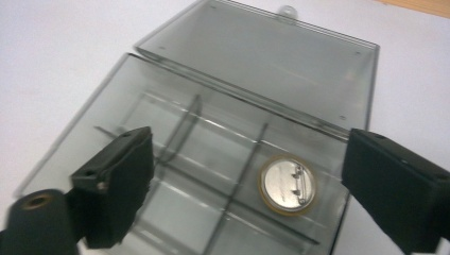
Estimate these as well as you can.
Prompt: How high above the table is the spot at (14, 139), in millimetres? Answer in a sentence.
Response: It's 0 mm up.

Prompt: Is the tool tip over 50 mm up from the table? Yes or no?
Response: yes

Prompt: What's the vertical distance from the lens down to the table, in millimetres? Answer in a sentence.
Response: It's 186 mm up.

